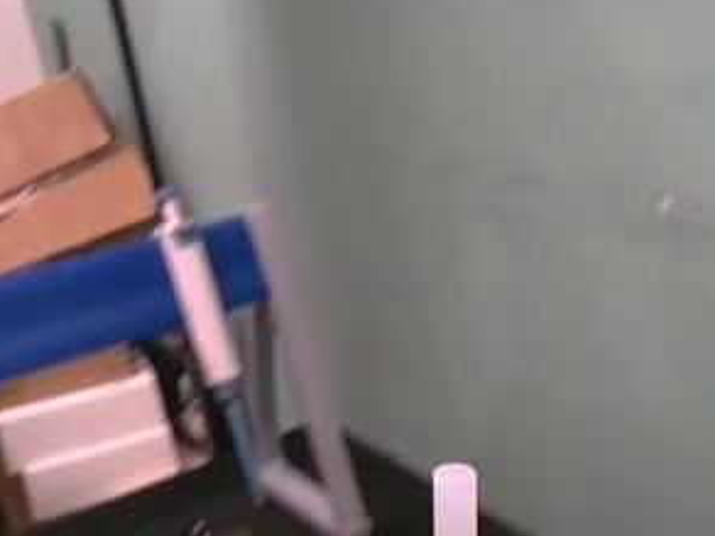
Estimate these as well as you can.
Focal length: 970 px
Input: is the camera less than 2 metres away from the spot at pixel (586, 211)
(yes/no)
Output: yes
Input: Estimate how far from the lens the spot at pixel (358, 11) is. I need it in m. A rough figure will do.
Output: Depth: 1.28 metres.
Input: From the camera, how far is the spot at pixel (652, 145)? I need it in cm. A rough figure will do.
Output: Roughly 90 centimetres.
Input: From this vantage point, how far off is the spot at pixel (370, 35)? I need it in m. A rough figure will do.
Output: It's 1.27 metres away.
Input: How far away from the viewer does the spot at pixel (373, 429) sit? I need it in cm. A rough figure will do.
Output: Roughly 157 centimetres.
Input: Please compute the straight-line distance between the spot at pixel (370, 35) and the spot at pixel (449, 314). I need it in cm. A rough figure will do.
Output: Around 37 centimetres.
